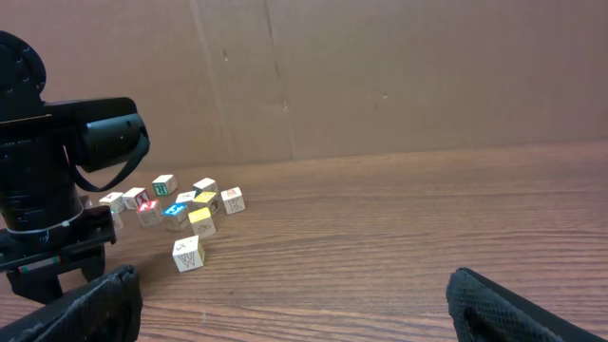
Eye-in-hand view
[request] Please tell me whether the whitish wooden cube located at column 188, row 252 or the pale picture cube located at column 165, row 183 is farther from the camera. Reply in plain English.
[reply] Between the whitish wooden cube located at column 188, row 252 and the pale picture cube located at column 165, row 183, the object deeper in the scene is the pale picture cube.
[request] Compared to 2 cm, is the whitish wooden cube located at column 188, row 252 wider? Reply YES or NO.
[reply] YES
